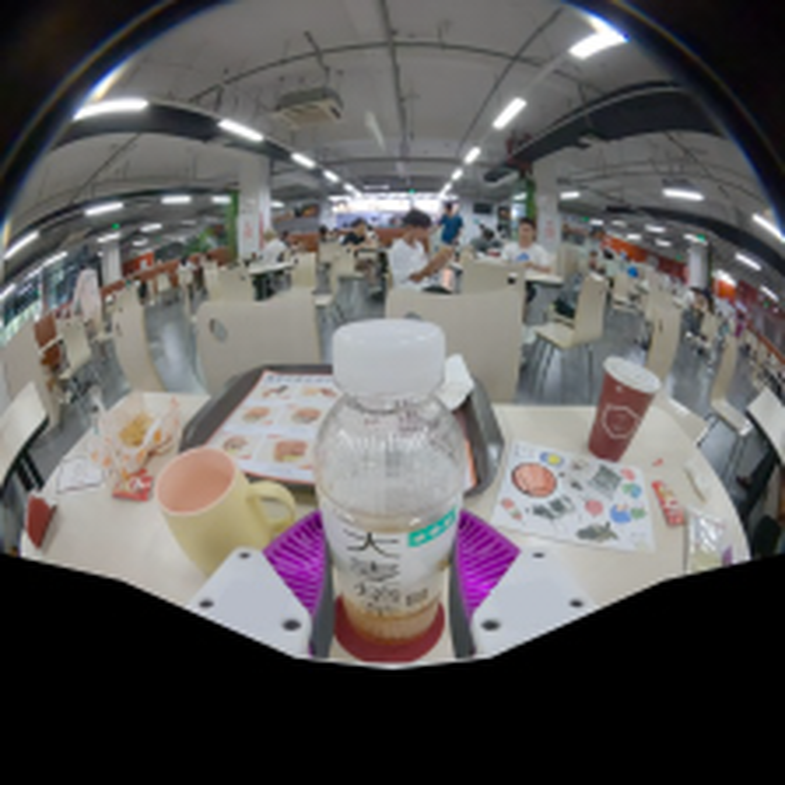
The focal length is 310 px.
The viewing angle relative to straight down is 60°.
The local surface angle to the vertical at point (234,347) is 16°.
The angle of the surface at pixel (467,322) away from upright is 17°.
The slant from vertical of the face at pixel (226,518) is 8°.
